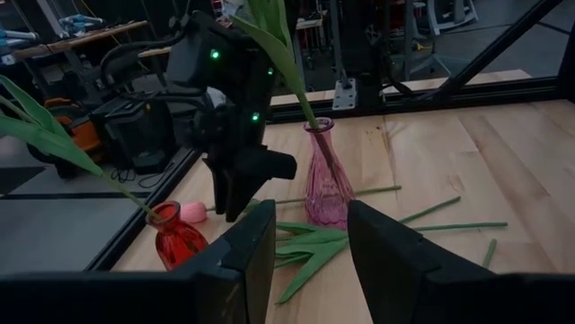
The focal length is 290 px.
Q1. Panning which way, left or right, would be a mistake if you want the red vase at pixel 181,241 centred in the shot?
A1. right

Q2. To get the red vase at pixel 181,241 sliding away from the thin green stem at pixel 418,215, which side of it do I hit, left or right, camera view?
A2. right

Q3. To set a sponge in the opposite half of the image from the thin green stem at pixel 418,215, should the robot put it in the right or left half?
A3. left

